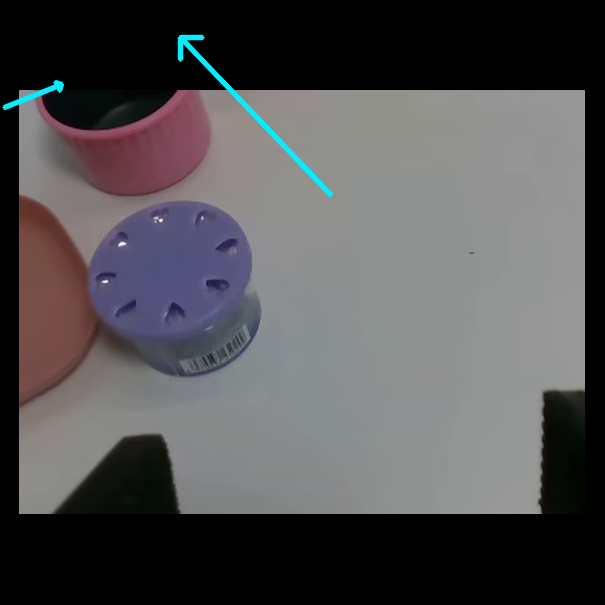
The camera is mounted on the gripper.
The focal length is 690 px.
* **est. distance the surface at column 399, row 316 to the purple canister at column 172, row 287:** 14.1 cm
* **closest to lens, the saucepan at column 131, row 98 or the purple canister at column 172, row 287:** the purple canister
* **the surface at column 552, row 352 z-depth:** 40.3 cm
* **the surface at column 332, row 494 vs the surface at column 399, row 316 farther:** the surface at column 399, row 316
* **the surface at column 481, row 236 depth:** 46.1 cm
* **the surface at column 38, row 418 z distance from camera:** 41.6 cm
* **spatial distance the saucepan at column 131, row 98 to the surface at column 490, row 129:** 28.7 cm
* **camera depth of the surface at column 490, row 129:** 52.0 cm
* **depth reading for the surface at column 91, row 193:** 52.8 cm
